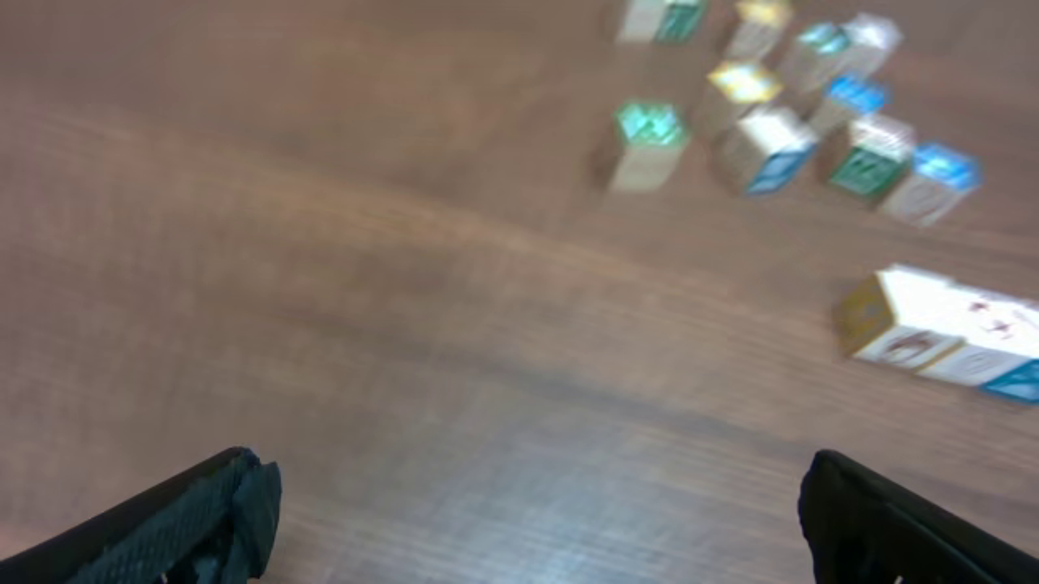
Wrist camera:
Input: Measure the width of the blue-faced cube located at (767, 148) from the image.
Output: 4.6 centimeters
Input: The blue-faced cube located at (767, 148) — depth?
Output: 27.0 centimeters
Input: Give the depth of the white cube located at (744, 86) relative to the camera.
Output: 30.1 centimeters
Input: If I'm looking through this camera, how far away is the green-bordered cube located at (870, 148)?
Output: 29.1 centimeters
